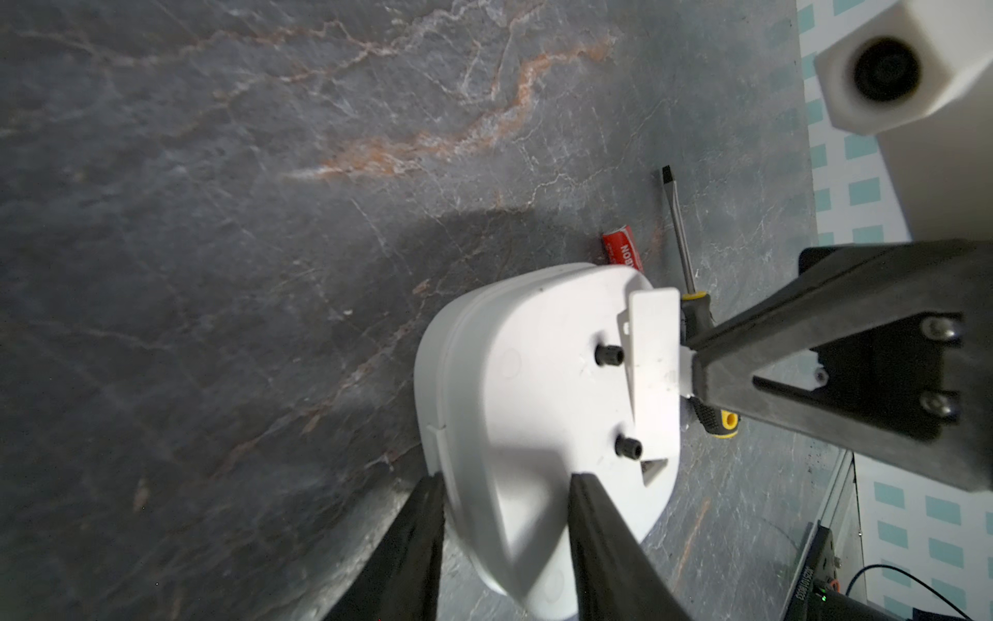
Sideways distance, fingertips to the red battery at pixel (x=618, y=240)? Report lengths in centimetres. Format: JSON Count right as positive. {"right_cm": 5.7}
In the wrist image, what vertical offset does the red battery at pixel (x=618, y=240) have from the end effector's pointing axis? Report lengths in centimetres. Format: JSON Count up as positive. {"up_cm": 3.7}
how much left or right till im lined up with the screwdriver at pixel (x=719, y=421)
Report lengths in centimetres. Format: JSON Positive means right. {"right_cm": 13.0}
Distance from the jaw tips to the red battery at pixel (x=618, y=240) along the approach axis? Report lengths in centimetres. Format: JSON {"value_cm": 10.1}
